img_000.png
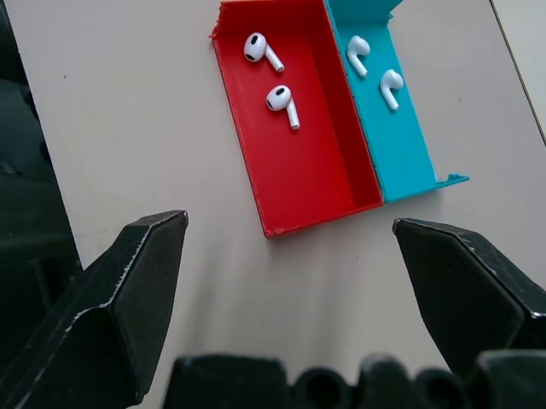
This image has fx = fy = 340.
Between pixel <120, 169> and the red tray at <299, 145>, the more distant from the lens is the red tray at <299, 145>.
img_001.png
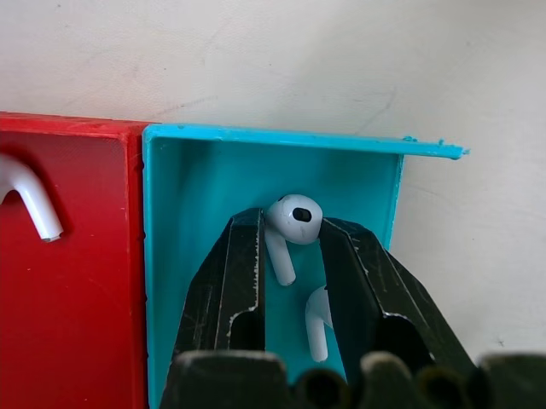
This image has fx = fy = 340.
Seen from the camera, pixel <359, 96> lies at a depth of 10.1 centimeters.
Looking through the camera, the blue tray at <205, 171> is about 10.2 centimeters away.
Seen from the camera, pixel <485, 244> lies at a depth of 11.6 centimeters.
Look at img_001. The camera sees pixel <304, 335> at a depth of 11.6 centimeters.
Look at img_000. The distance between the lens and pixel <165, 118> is 21.3 centimeters.
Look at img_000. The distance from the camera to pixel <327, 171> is 23.3 centimeters.
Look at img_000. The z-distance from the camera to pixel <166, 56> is 22.0 centimeters.
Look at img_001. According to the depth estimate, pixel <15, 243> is 9.8 centimeters from the camera.
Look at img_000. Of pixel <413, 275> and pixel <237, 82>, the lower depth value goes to pixel <413, 275>.
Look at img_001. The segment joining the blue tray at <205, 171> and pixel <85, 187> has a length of 3.4 centimeters.
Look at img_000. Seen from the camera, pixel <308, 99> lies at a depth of 23.9 centimeters.
